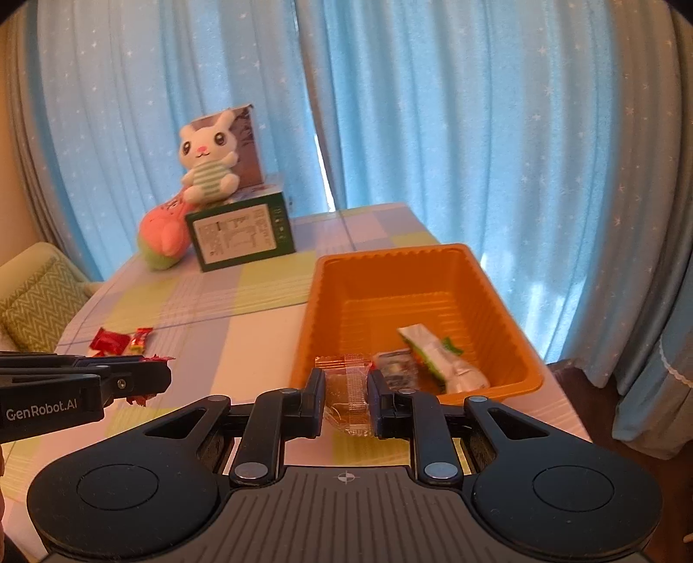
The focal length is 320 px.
The distance between the camera and the spot at 351,21 comes out to 25 inches.
Checking the spot at 205,49 against the spot at 516,51, the one with less depth is the spot at 516,51.
Between the spot at 516,51 and the spot at 205,49, the distance is 34 inches.
